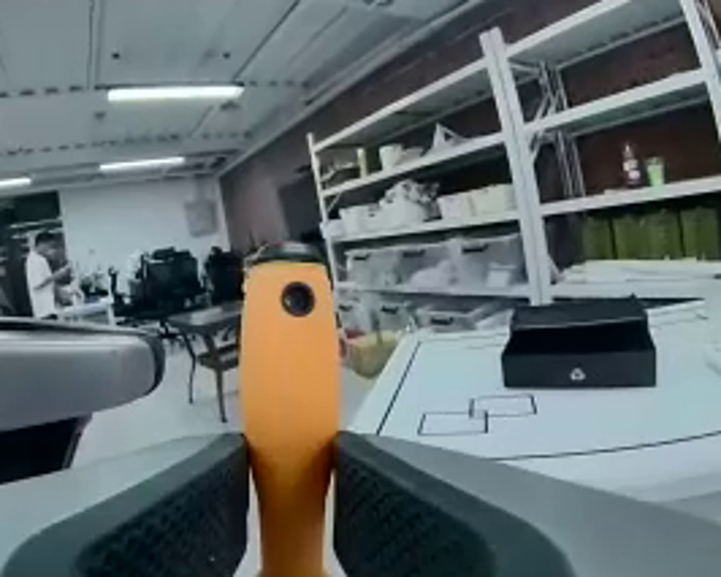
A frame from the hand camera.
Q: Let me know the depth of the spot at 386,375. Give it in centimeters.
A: 85.0 cm
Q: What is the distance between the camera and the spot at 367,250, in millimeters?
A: 3152 mm
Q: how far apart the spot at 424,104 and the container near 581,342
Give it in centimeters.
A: 240.7 cm
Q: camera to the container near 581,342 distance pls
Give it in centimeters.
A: 76.0 cm
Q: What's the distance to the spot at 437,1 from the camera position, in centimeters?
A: 258.5 cm
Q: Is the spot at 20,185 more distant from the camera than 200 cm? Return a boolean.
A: true
